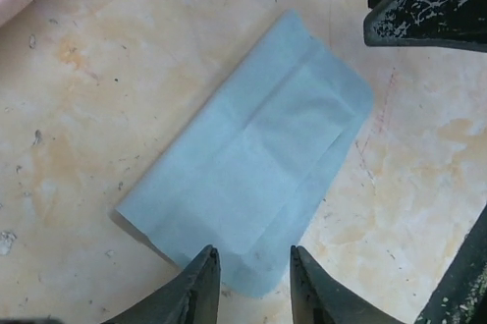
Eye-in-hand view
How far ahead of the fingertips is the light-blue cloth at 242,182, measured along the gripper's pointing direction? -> 4.2cm
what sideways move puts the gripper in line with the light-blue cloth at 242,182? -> left by 0.6cm
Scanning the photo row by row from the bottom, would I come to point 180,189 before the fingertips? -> no
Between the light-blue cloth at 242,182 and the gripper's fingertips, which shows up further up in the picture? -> the light-blue cloth at 242,182
